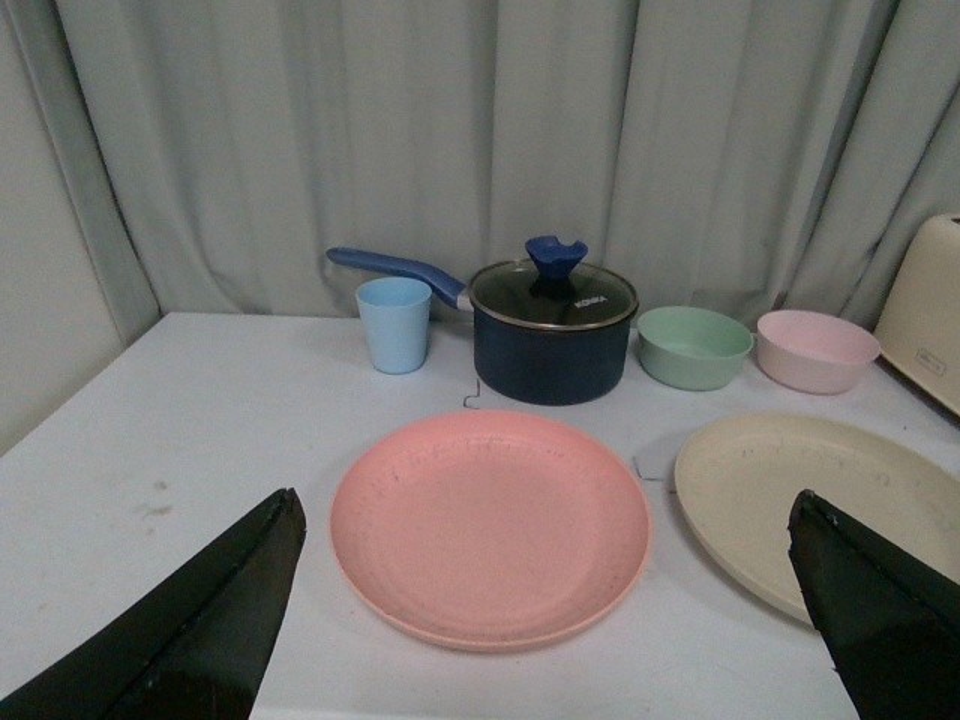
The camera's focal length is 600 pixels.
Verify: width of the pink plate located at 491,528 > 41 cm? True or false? False
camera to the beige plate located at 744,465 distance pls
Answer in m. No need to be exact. 0.50 m
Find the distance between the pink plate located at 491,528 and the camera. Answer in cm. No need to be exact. 44 cm
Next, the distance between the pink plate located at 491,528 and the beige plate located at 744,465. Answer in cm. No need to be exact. 23 cm
